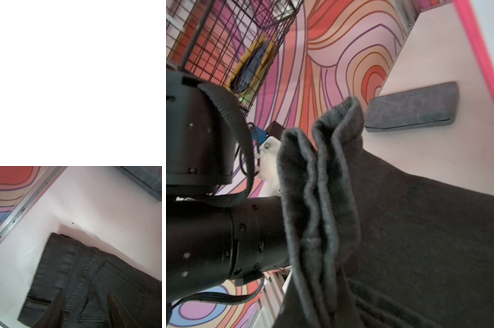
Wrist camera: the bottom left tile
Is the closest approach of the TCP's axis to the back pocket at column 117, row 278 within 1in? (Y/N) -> N
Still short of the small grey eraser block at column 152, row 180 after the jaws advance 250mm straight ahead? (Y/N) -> N
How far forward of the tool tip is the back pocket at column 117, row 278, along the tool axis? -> It's 7.9cm.
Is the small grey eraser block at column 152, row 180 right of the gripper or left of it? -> Right, judging by the image.
